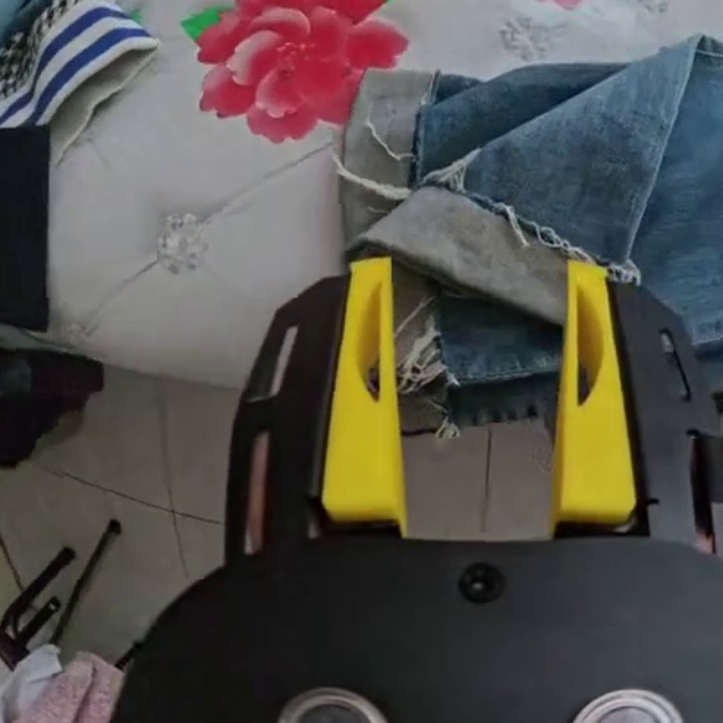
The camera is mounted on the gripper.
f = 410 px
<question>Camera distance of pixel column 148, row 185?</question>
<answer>Approximately 0.213 m.</answer>
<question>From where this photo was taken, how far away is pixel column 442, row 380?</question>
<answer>That's 0.188 m.</answer>
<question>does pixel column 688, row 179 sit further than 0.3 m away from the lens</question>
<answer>No</answer>
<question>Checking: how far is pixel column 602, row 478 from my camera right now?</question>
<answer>Looks like 0.063 m.</answer>
